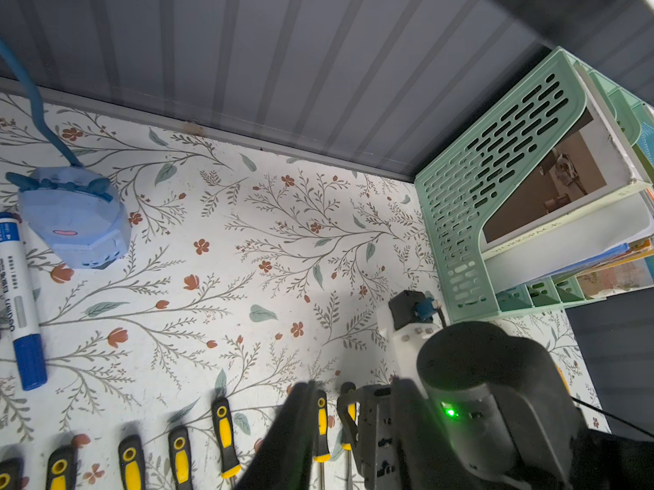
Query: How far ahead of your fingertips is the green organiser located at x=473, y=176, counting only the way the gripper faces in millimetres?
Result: 358 mm
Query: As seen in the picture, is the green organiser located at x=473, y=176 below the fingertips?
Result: no
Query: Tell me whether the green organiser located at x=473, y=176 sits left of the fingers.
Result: no
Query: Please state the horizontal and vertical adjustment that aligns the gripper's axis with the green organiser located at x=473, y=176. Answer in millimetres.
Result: right: 184 mm / down: 42 mm
